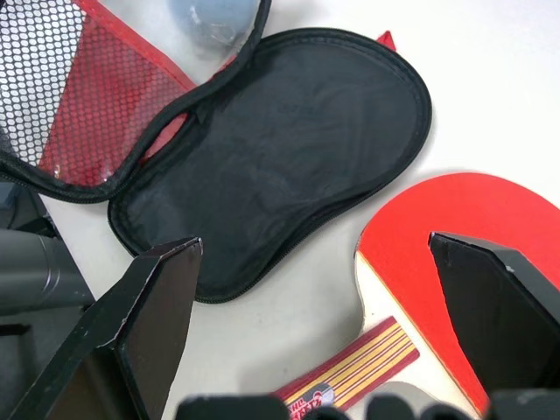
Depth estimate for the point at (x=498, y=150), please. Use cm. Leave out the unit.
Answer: 25.2
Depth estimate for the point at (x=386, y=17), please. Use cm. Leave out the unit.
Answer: 31.7
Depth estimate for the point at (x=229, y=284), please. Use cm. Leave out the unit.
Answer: 20.9
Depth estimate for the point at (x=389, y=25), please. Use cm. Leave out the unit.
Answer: 31.1
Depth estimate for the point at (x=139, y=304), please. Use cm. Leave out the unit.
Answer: 6.5
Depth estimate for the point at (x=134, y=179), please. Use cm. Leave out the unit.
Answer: 24.0
